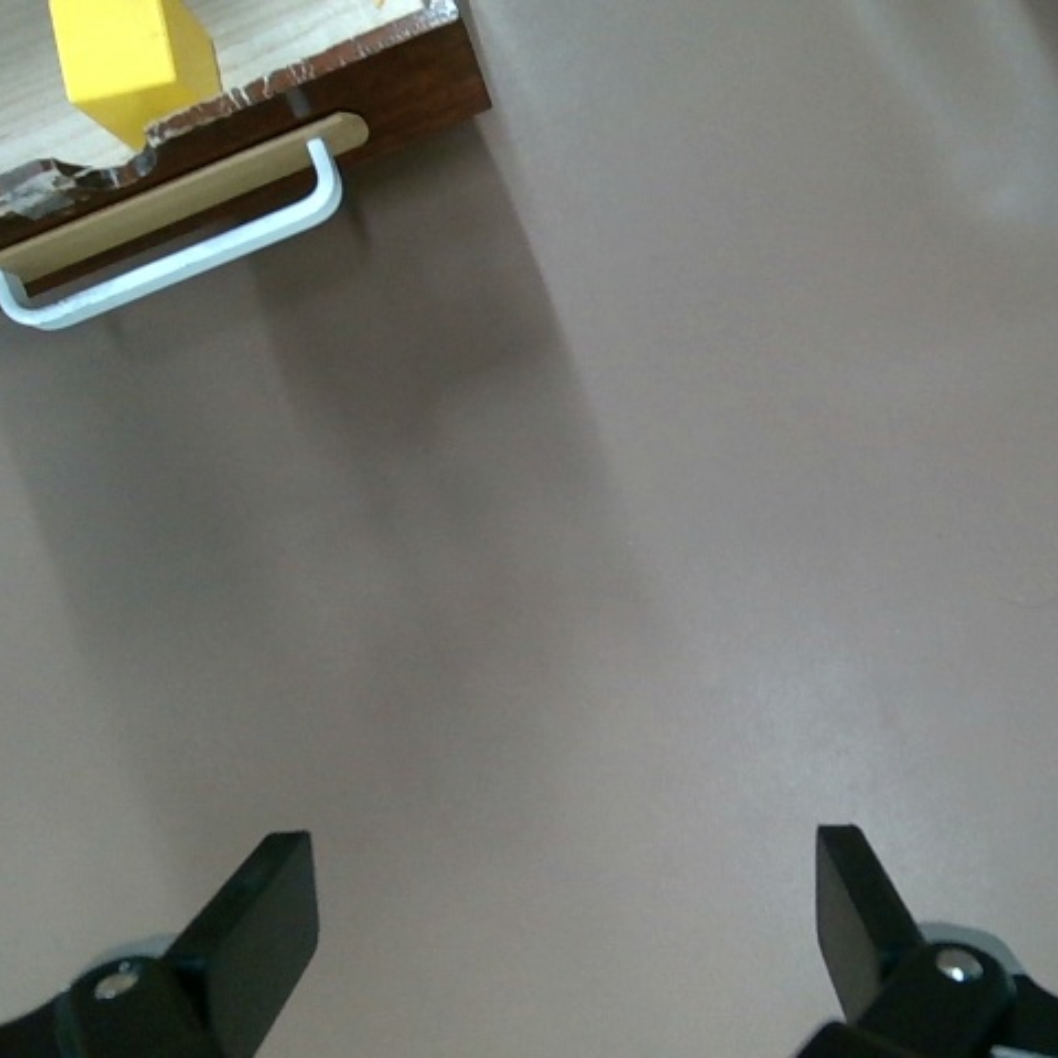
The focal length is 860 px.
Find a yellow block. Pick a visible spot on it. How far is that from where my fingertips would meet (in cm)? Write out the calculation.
Where the fingertips would meet: pixel (566, 843), depth ≈ 16.4 cm
Yellow block: pixel (135, 56), depth ≈ 36.5 cm
Forward = object depth − fingertip depth = 36.5 − 16.4 = 20.1 cm
Right of the fingertips ≈ -20.0 cm
Down from the fingertips ≈ -26.6 cm
Straight-line distance = √(forward² + right² + down²) = √(20.1² + (-20.0)² + (-26.6)²) = 38.9 cm
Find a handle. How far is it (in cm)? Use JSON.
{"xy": [311, 210], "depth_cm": 38.4}
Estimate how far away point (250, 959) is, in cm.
12.3
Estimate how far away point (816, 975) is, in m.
0.493
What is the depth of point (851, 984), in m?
0.126
